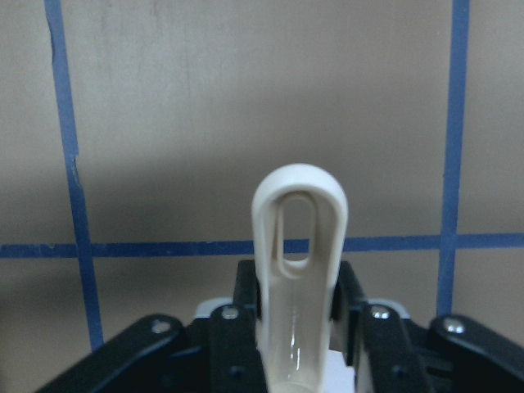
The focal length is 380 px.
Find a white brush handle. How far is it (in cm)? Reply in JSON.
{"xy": [297, 288], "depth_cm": 15.8}
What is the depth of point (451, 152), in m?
0.241
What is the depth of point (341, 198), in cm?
13.6
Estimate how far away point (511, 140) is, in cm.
23.6
